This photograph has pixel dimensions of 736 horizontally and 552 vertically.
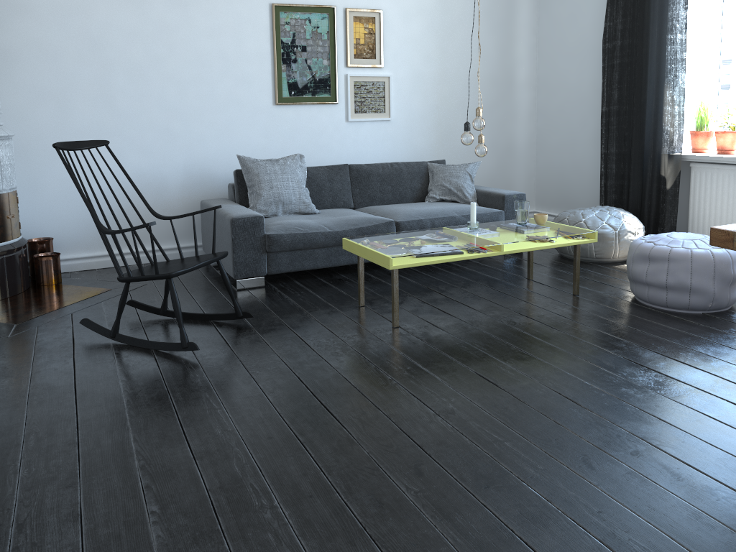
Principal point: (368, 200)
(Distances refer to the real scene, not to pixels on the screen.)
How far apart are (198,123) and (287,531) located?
3786mm

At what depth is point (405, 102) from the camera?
577 centimetres

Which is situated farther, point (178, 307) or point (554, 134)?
point (554, 134)

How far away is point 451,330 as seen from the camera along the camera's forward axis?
3.26 meters

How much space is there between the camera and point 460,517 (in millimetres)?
1750

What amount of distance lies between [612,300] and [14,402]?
3106 millimetres

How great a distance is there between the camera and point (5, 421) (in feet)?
7.75

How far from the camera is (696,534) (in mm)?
1664

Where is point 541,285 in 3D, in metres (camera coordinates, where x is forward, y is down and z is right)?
(4.09, 0.55, 1.12)

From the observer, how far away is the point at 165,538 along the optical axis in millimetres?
1683

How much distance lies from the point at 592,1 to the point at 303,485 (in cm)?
508

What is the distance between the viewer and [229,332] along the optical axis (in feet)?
10.8

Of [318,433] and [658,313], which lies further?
[658,313]

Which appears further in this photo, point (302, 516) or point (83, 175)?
point (83, 175)

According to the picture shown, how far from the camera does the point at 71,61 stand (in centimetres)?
456

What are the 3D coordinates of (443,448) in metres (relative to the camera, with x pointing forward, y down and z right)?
(2.11, 0.83, 0.25)

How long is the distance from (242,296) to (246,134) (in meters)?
1.67

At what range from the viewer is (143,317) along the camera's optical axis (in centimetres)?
358

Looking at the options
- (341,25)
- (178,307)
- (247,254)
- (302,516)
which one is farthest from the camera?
(341,25)

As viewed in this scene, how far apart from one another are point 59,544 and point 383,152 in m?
4.38

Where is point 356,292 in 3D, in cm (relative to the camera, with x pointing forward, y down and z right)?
(399, 58, -7)

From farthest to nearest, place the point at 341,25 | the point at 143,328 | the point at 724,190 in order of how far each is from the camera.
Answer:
the point at 341,25
the point at 724,190
the point at 143,328

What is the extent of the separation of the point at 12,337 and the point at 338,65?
3.27 m
